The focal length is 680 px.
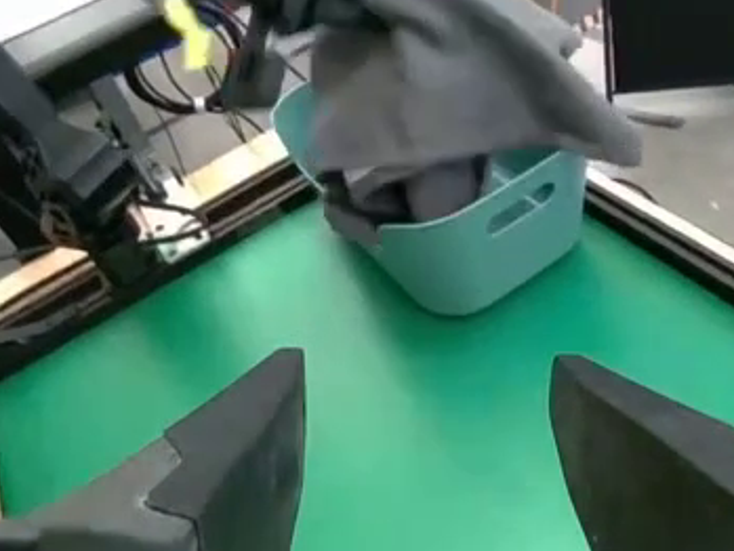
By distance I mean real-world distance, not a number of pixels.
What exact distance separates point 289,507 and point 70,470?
54.0cm

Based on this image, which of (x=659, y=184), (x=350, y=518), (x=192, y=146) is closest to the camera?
(x=350, y=518)

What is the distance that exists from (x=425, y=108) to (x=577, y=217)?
16.3 centimetres

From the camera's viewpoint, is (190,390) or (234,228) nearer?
(190,390)

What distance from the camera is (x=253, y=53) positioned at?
1.369 feet

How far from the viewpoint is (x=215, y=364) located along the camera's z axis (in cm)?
60.0

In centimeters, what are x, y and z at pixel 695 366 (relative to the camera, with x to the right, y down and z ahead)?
(22.0, 6.1, 45.8)

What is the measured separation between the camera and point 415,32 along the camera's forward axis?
454 millimetres

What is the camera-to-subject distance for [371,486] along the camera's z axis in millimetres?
468

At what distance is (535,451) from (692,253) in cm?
20.0

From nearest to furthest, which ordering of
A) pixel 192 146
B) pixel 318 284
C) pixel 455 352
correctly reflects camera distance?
pixel 455 352
pixel 318 284
pixel 192 146

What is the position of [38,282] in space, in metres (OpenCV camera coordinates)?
(-0.366, 0.008, 0.758)

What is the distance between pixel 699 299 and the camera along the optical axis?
0.497 m

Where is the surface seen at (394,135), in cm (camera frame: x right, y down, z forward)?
(1.9, -9.8, 47.9)

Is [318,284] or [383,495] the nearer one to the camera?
[383,495]

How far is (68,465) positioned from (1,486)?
62 mm

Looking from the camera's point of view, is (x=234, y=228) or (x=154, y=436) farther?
(x=234, y=228)

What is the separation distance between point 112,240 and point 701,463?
0.662 metres

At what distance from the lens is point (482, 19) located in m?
0.439

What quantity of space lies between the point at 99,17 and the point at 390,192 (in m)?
0.667

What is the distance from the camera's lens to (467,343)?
533 millimetres

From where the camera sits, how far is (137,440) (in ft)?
1.852

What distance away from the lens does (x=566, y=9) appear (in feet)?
8.966
